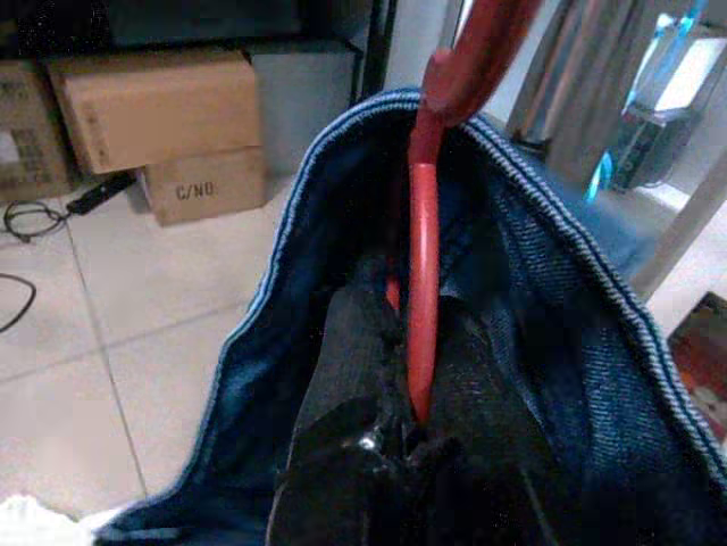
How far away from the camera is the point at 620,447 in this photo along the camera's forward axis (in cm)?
8.1

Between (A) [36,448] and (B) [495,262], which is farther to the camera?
(A) [36,448]

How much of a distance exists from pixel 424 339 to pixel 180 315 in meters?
1.071

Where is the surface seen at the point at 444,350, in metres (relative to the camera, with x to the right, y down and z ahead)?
(0.012, 0.013, 0.070)

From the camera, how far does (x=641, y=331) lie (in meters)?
0.078

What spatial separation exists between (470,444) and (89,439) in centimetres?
95.4

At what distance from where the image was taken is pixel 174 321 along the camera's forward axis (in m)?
1.027

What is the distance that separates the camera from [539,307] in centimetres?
9.4

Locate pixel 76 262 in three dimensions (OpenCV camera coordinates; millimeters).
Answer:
(-712, -9, 1113)

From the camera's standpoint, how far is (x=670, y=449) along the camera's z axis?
0.253 feet

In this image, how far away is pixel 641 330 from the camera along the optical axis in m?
0.078

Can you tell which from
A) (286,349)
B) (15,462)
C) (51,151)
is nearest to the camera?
(286,349)

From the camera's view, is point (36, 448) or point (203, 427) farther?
point (36, 448)

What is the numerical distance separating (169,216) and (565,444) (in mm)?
1302

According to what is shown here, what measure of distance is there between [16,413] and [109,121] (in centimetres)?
63.2

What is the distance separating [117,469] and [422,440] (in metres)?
0.907

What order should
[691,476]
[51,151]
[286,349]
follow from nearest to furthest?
[691,476] < [286,349] < [51,151]

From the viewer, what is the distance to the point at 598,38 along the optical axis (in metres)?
0.942

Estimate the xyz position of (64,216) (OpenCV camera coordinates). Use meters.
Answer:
(-0.824, -0.133, 1.236)

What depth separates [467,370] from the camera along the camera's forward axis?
6.6 centimetres

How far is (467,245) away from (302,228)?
1.46 inches

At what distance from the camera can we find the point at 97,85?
39.61 inches

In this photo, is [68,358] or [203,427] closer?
[203,427]
